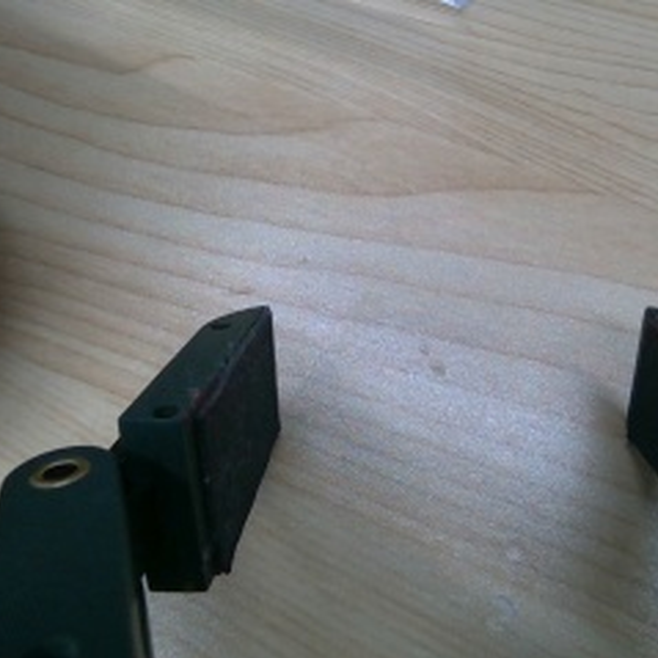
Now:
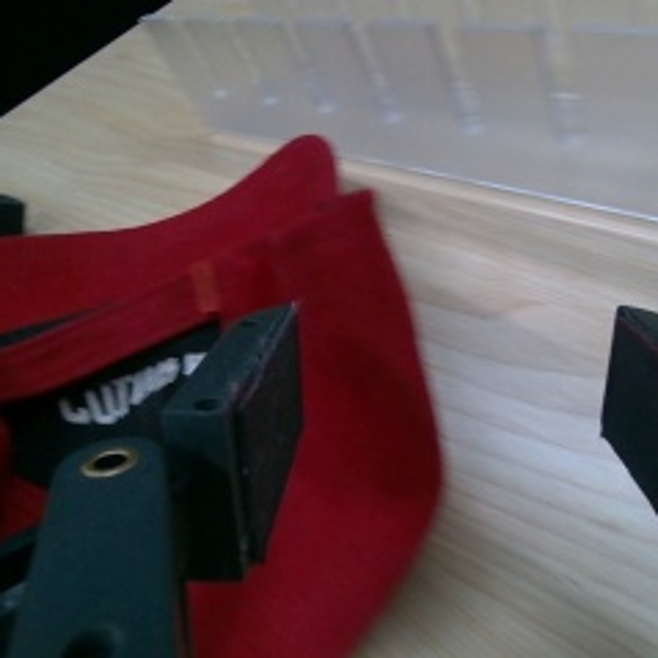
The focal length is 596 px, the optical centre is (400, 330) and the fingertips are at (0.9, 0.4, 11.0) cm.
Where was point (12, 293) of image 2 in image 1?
out of view
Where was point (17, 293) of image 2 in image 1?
out of view
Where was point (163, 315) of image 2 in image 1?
out of view
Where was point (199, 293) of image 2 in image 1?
out of view
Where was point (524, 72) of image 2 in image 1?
out of view
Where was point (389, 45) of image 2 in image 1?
out of view
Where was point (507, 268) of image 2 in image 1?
[154, 18]
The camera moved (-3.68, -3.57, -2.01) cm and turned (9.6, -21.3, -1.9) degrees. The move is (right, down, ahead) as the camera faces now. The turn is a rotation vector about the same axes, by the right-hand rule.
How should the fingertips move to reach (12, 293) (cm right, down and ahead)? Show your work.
In image 1: out of view, so can't triangulate
Depth ≈ 23.6 cm
Right of the camera = (x − centre x) × depth ÷ focal length = (12 − 400) × 23.6 ÷ 596 = -15.4 cm
Down from the camera = (y − centre y) × depth ÷ focal length = (293 − 330) × 23.6 ÷ 596 = -1.5 cm
From the fingertips = (right, down, depth) − fingertips = (-15.4, -1.5, 23.6) − (0.9, 0.4, 11.0) = (-16.3, -1.9, 12.6) cm
Between the fingers? no
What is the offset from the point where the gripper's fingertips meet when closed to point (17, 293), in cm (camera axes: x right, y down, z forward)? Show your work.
In image 1: out of view, so can't triangulate
Depth ≈ 23.7 cm
Right of the camera ≈ -15.4 cm
Down from the camera ≈ -1.5 cm
From the fingertips = (right, down, depth) − fingertips = (-15.4, -1.5, 23.7) − (0.9, 0.4, 11.0) = (-16.3, -1.9, 12.7) cm
Between the fingers? no
